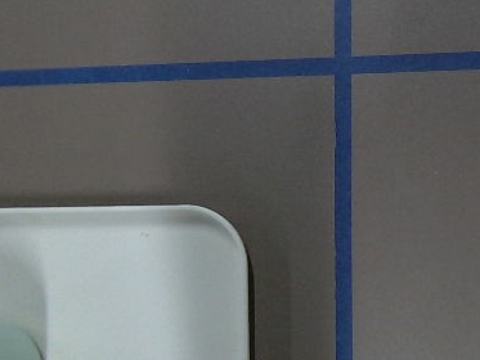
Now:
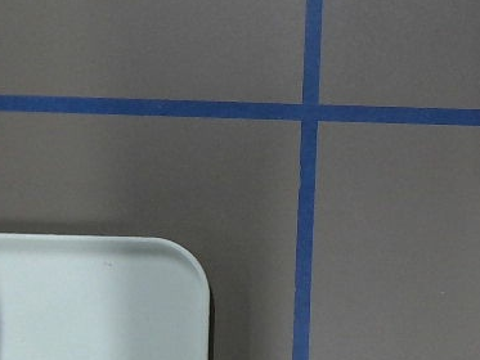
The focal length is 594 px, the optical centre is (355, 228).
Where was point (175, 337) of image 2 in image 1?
[215, 307]
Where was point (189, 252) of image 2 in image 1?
[225, 219]
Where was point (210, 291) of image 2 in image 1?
[248, 258]
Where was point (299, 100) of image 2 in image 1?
[331, 54]
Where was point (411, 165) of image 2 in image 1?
[453, 115]
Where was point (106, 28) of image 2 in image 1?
out of view
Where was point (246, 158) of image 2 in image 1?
[279, 118]
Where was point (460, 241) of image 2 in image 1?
out of view
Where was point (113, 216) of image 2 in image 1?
[148, 186]
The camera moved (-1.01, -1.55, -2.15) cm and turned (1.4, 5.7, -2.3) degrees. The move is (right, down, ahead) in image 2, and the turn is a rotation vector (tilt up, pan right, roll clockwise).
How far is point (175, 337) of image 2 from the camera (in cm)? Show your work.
Match in image 1: (215, 307)
Lens distortion: small
Corrected for the turn = (215, 307) rotated by (-1.4, -5.7, 2.3) degrees = (147, 317)
Shift in x = 147 - 175 = -28 px
Pixels from centre = 147 - 355 = -208 px
Depth = (focal length * move right - pixels from centre * move ahead) / shift = (594 * (-1.01) - (-208) * (-2.15)) / (-28) = (-599.94 - 447.2) / (-28) = -1047.14 / (-28) = 37.4 cm
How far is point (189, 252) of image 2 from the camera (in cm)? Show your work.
Match in image 1: (225, 219)
Lens distortion: small
Corrected for the turn = (225, 219) rotated by (-1.4, -5.7, 2.3) degrees = (162, 227)
Shift in x = 162 - 189 = -27 px
Pixels from centre = 162 - 355 = -193 px
Depth = (focal length * move right - pixels from centre * move ahead) / shift = (594 * (-1.01) - (-193) * (-2.15)) / (-27) = (-599.94 - 414.95) / (-27) = -1014.89 / (-27) = 37.6 cm
